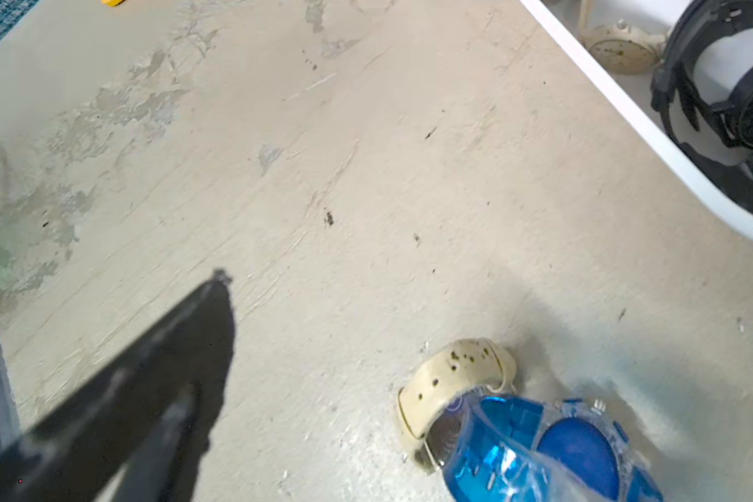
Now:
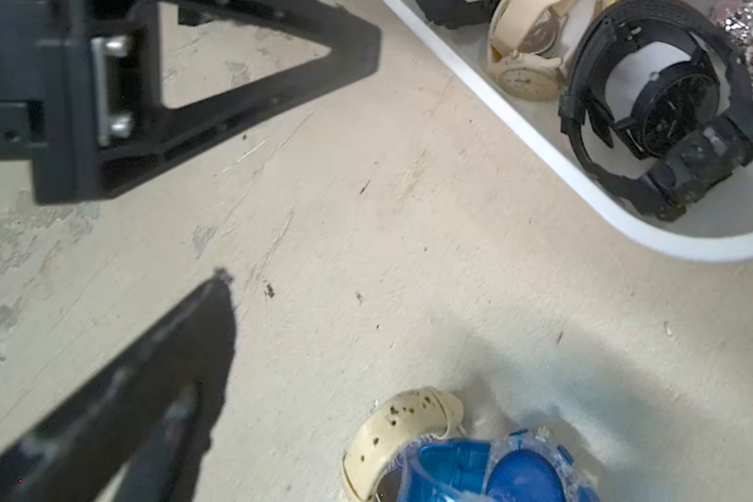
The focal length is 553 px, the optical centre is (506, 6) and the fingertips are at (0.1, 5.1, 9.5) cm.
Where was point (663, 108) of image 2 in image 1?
out of view
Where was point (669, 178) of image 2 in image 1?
out of view
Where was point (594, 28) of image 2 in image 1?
[699, 3]
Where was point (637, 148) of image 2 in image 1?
[727, 135]
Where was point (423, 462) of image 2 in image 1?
[485, 412]
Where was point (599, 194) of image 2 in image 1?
[694, 172]
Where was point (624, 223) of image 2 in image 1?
[720, 206]
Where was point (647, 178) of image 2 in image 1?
[745, 167]
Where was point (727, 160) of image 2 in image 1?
out of view
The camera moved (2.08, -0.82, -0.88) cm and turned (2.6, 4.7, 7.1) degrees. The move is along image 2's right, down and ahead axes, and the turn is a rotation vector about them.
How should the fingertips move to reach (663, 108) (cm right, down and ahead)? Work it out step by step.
In image 1: out of view, so can't triangulate
Estimated depth ~ 22.4 cm
Right of the camera ~ 6.4 cm
Down from the camera ~ 3.9 cm
Offset = (right, down, depth) - fingertips = (6.4, 3.9, 22.4) - (0.1, 5.1, 9.5) = (6.3, -1.2, 12.9) cm
Between the fingers? no
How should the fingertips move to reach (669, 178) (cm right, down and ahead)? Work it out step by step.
In image 1: out of view, so can't triangulate
Estimated depth ~ 19.2 cm
Right of the camera ~ 5.7 cm
Down from the camera ~ 5.6 cm
Offset = (right, down, depth) - fingertips = (5.7, 5.6, 19.2) - (0.1, 5.1, 9.5) = (5.6, 0.5, 9.7) cm
Between the fingers? no
